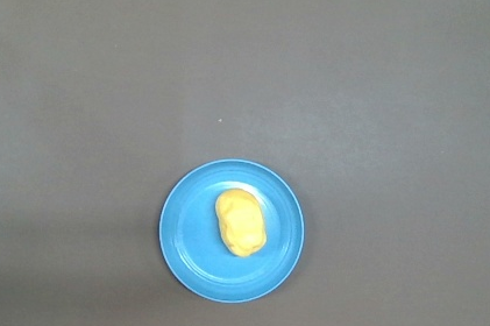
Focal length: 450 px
When grasped by the same hand, would the lumpy yellow potato stick out less far from the fingers than the plate @ [199, 259]?
Answer: yes
Which would take fewer copies to span the length of a table: the plate @ [199, 259] or the lumpy yellow potato?
Answer: the plate
